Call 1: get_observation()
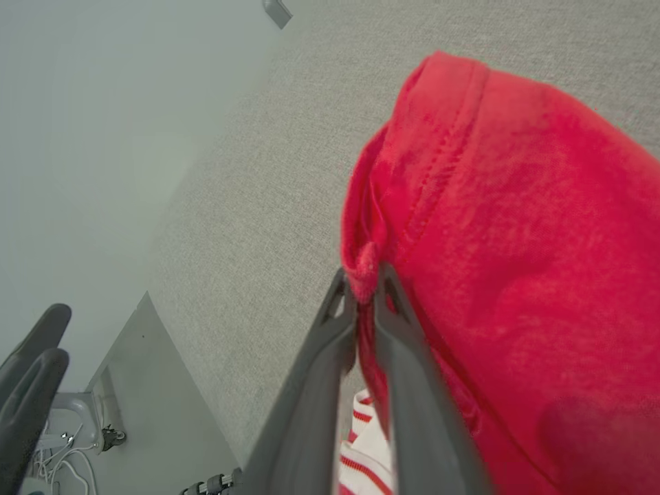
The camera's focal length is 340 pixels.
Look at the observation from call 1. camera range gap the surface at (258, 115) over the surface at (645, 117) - 23 cm
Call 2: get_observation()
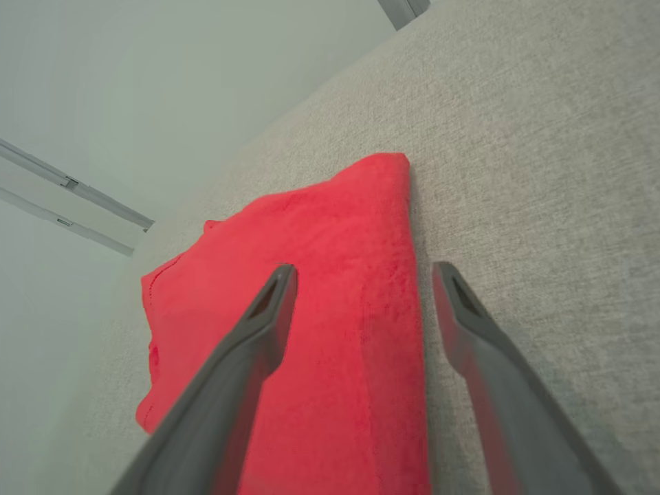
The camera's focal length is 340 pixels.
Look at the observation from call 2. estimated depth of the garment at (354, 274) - 14 cm
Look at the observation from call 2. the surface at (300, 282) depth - 16 cm
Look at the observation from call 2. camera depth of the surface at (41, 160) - 101 cm
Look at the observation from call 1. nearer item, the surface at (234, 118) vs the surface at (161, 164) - the surface at (234, 118)
